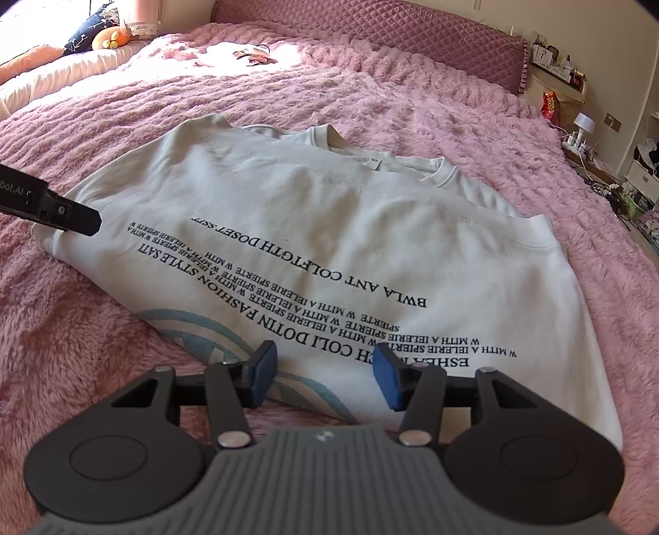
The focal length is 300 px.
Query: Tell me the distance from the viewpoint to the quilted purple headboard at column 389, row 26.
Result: It's 1.28 m away.
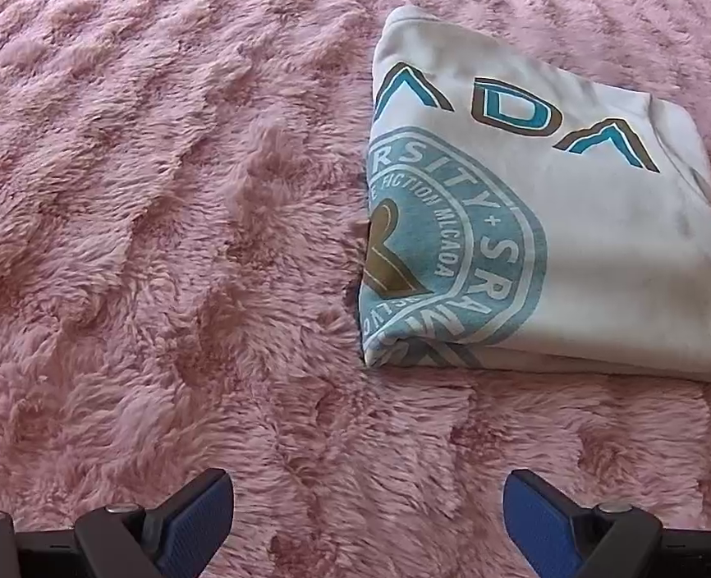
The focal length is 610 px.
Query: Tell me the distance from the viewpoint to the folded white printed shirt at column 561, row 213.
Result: It's 0.33 m away.
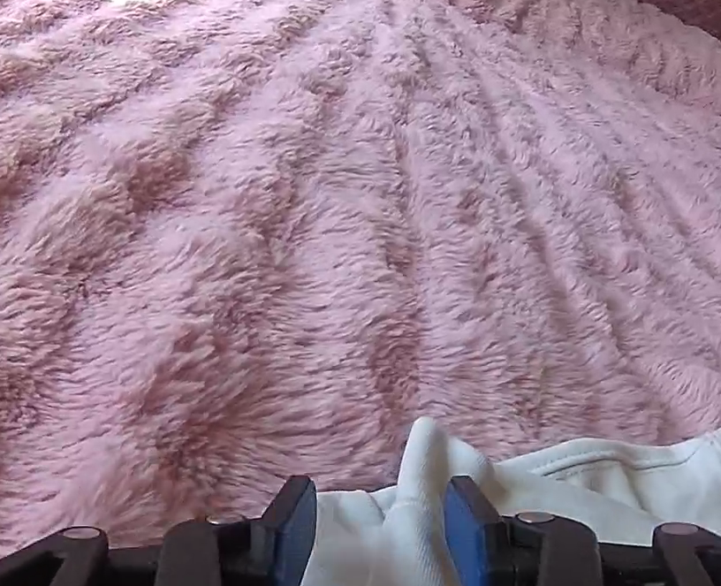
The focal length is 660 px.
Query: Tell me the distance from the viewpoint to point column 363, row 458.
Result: It's 0.21 m away.
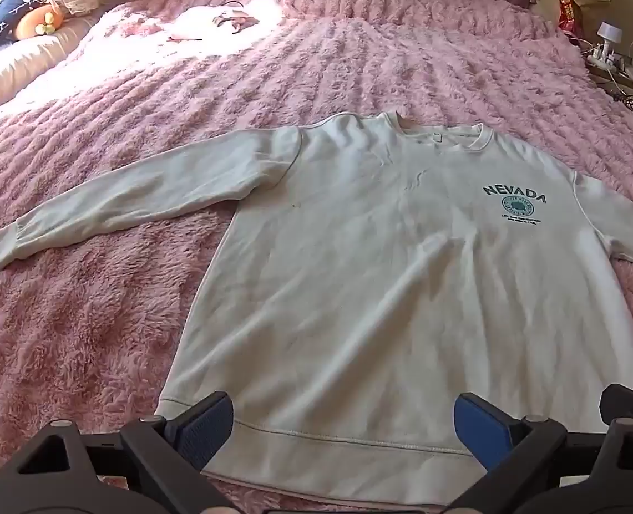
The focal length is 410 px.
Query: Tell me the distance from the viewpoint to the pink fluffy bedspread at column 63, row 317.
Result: It's 0.37 m away.
